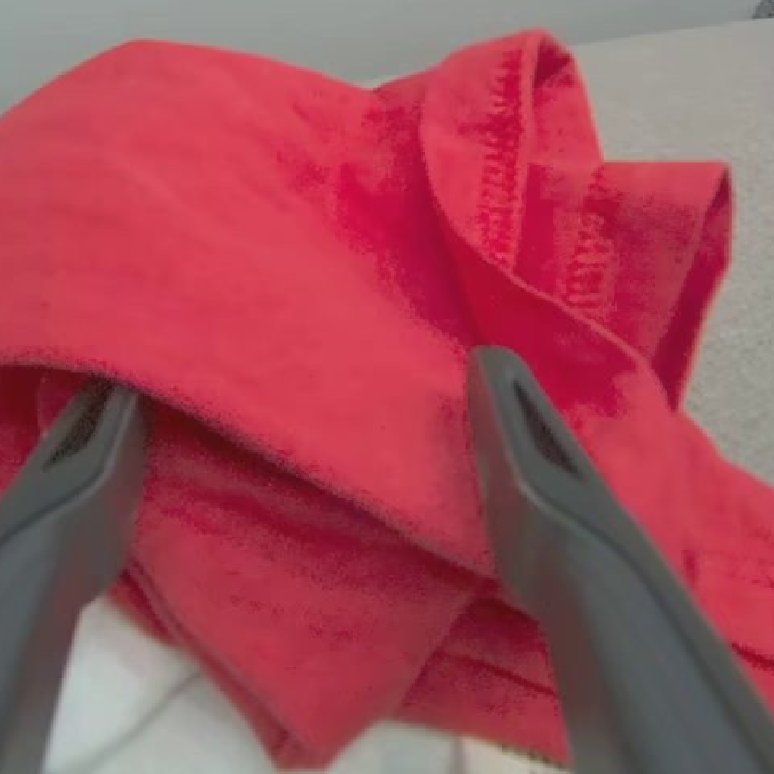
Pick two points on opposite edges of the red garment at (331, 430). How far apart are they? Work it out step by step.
True span ≈ 11.5 cm
Edges: (307, 765), (357, 88)
Span in the image = √((357 - 307)² + (765 - 88)²) = 679 px
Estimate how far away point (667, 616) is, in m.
0.07
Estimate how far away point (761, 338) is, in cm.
25.5
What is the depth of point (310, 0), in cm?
67.9
